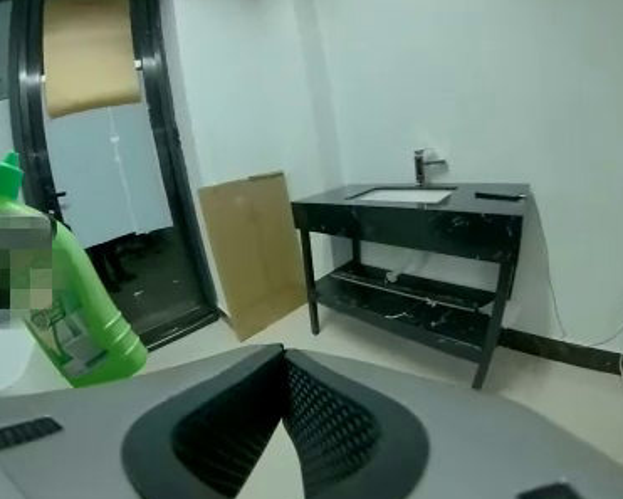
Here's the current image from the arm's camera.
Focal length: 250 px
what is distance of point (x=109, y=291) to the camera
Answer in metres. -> 1.30 m
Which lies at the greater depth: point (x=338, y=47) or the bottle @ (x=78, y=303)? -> point (x=338, y=47)
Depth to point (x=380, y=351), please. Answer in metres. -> 1.35 m
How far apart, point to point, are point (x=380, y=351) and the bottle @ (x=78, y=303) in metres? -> 1.41 m
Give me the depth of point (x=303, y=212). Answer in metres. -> 1.23 m
